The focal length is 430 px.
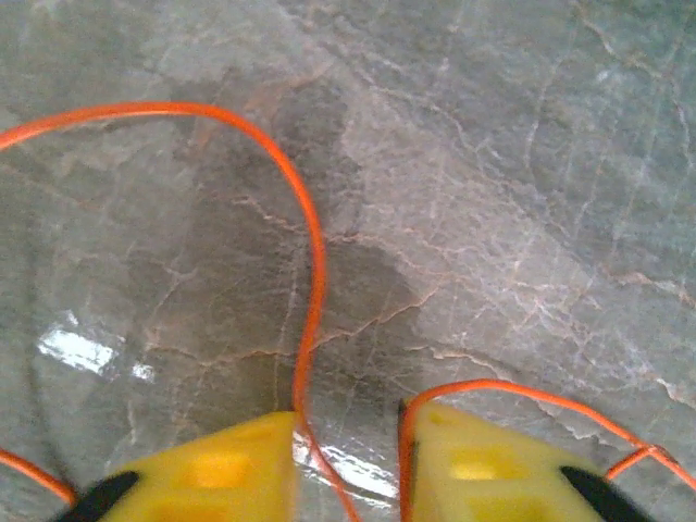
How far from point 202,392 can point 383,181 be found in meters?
0.057

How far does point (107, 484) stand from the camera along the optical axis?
60 mm

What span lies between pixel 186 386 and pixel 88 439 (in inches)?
0.90

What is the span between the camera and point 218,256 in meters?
0.082

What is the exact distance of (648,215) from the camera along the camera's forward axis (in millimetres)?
96

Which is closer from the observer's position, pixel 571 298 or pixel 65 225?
pixel 65 225

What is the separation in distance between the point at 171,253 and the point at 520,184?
0.233 ft

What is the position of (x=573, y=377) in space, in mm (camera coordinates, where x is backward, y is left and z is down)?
(-105, -57, 29)

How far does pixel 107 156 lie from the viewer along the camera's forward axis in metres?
0.073

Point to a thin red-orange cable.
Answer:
(310,228)

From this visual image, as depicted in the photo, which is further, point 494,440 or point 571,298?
point 571,298

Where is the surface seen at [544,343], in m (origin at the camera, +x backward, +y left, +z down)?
(-0.101, -0.048, 0.019)

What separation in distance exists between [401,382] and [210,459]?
46 millimetres

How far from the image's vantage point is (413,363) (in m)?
0.096

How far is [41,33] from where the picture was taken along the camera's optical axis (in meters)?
0.067

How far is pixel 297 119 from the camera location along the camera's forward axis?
0.077 m

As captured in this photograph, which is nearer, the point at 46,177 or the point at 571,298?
the point at 46,177

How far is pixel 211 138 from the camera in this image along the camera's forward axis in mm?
76
